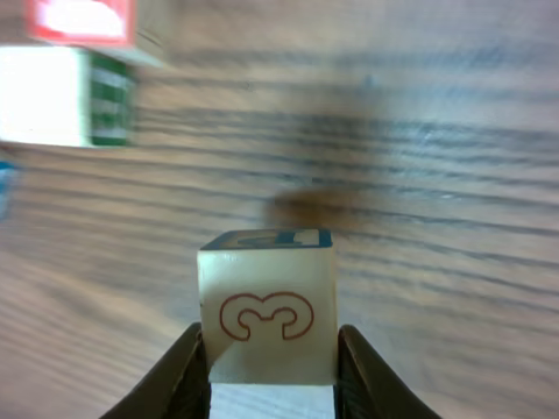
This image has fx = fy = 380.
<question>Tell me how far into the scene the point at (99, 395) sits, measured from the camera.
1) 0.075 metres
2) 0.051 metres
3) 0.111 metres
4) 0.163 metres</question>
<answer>4</answer>
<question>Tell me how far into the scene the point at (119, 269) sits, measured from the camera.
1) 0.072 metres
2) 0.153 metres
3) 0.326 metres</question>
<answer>2</answer>
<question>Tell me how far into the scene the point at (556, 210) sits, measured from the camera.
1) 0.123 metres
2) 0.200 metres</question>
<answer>1</answer>
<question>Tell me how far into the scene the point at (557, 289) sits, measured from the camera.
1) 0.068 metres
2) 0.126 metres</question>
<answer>2</answer>
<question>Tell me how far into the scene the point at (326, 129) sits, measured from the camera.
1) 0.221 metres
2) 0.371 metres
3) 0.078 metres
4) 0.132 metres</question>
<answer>4</answer>
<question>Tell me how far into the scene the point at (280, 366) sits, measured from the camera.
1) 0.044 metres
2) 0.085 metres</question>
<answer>2</answer>
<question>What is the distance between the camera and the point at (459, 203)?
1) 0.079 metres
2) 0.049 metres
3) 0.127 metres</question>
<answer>3</answer>
